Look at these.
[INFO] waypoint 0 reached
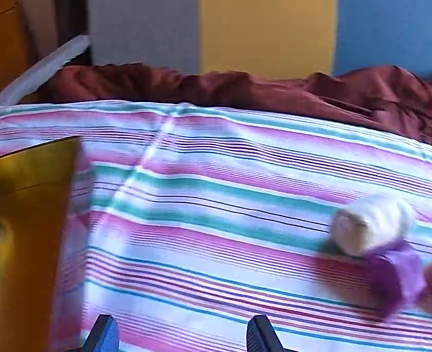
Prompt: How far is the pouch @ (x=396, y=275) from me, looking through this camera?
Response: 20.3 cm

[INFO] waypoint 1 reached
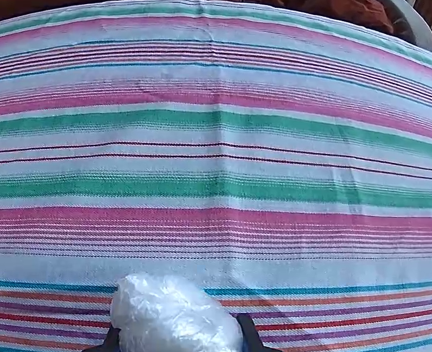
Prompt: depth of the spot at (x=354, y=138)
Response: 18.9 cm

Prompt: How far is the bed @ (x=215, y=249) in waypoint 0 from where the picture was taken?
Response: 25.9 cm

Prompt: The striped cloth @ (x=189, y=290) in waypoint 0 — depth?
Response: 22.9 cm

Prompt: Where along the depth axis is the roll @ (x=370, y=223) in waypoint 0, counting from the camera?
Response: 22.0 cm

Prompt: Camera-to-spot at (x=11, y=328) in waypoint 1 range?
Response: 10.4 cm

